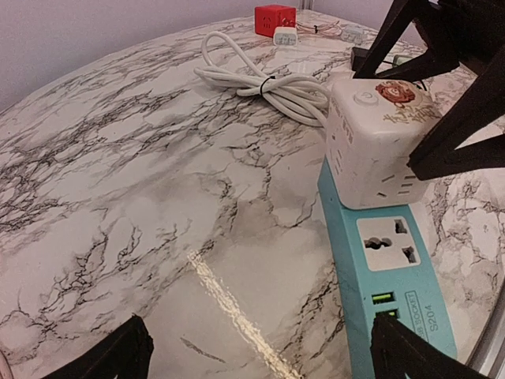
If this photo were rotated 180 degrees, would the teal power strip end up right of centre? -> No.
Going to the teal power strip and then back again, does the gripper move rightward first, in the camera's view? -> Yes.
